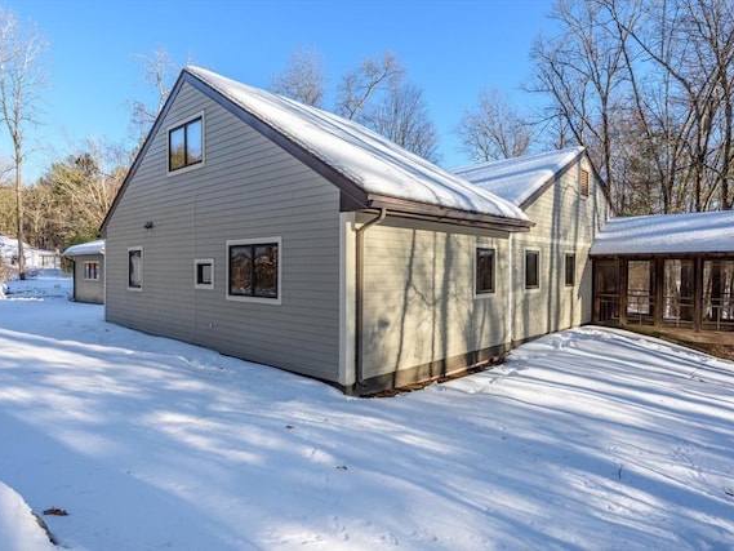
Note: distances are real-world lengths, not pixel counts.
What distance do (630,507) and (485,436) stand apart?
1.66 meters

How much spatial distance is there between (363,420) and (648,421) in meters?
3.86

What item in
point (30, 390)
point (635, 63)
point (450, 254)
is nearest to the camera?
point (30, 390)

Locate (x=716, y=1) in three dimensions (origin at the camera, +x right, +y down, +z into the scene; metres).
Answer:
(14.39, -11.26, 18.12)

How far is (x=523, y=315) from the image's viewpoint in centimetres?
1065

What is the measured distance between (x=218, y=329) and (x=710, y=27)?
22757mm

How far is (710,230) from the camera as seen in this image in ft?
38.8

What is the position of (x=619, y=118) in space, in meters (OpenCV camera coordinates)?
(13.70, -8.53, 24.06)

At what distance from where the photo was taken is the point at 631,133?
74.6 ft

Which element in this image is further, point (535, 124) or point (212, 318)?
point (535, 124)

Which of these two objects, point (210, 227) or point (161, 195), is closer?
point (210, 227)

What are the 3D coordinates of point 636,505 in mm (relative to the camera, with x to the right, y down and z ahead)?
(2260, 1924, 3716)

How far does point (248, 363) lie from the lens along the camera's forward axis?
7.94 metres

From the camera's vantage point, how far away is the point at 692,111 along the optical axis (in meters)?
20.3

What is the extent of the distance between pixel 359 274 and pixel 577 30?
25381 mm

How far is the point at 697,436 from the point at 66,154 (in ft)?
124

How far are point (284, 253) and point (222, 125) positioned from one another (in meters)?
3.16

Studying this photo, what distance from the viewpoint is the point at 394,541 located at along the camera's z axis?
9.97 ft

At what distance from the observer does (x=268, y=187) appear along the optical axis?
7612 mm

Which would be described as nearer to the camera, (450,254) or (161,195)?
(450,254)

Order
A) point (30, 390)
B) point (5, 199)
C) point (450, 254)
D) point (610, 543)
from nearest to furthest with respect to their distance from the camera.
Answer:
point (610, 543) → point (30, 390) → point (450, 254) → point (5, 199)

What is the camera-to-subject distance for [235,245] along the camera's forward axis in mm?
8373

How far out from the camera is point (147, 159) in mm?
11191
